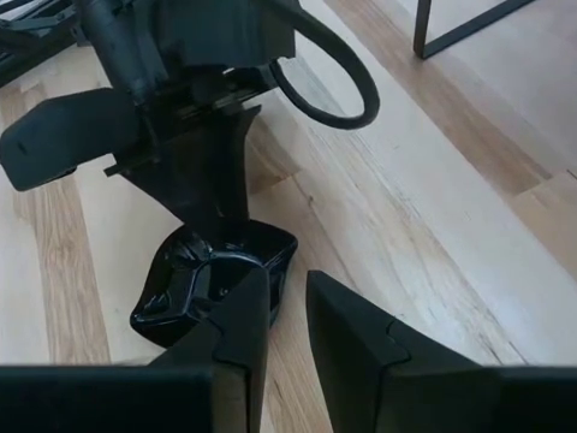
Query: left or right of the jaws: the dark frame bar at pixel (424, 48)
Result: right
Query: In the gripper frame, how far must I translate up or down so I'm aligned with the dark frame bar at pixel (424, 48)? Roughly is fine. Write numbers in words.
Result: three inches up
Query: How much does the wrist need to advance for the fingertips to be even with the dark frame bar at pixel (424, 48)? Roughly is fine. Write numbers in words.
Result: eight inches
